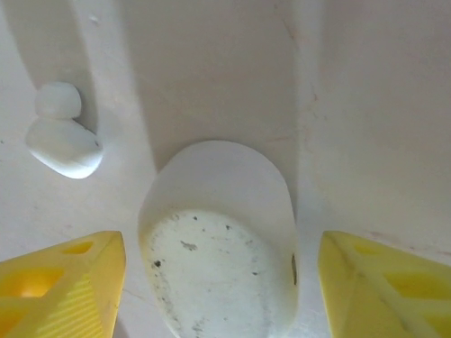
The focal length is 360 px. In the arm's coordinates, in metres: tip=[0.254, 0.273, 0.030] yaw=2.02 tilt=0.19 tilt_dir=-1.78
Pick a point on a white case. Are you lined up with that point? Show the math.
White case: pixel (219, 257)
Going straight down, the gripper lands at: (222, 249)
Gap right in the image ≈ 0.001 m
Gap up in the image ≈ 0.009 m (measured in the arm's xy plane; from this camera angle, the point appears below the landing spot)
Image right, in the arm's axes = (cos(yaw), sin(yaw)) = (cos(2.02), sin(2.02)) = (-0.434, 0.901)
Image up, in the arm's axes = (-sin(yaw), cos(yaw)) = (-0.901, -0.434)
Move = gap right * image right + gap up * image up = 0.001 * (-0.434, 0.901) + 0.009 * (-0.901, -0.434) = (-0.009, -0.003) m
Target = tip + move = (0.254, 0.273) + (-0.009, -0.003) = (0.245, 0.270) m
Length of the move = sqrt((-0.009)^2 + (-0.003)^2) = 0.009 m
Lined up (within 0.02 m)? 0.009 < 0.02, so yes
